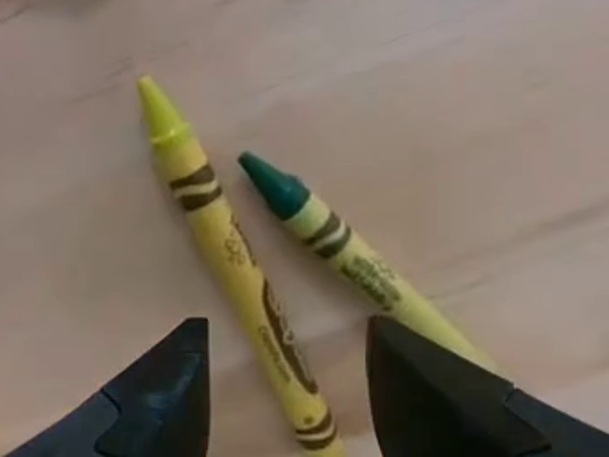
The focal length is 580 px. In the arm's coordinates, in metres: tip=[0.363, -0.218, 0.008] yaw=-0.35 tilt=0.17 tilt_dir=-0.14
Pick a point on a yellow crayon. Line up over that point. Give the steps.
Yellow crayon: pixel (246, 269)
Where the gripper would land: (281, 325)
Offset right in the image ≈ -0.008 m
Offset up in the image ≈ 0.012 m
Image right, in the arm's axes = (cos(yaw), sin(yaw)) = (cos(-0.35), sin(-0.35)) = (0.939, -0.343)
Image up, in the arm's axes = (-sin(yaw), cos(yaw)) = (0.343, 0.939)
Move = offset right × image right + offset up × image up = -0.008 × (0.939, -0.343) + 0.012 × (0.343, 0.939) = (-0.003, 0.014) m
Goal = tip + move = (0.363, -0.218) + (-0.003, 0.014) = (0.360, -0.204) m
Length of the move = √((-0.003)² + 0.014²) = 0.014 m
Lined up to begin with (within 0.02 m)? 0.014 < 0.02, so yes
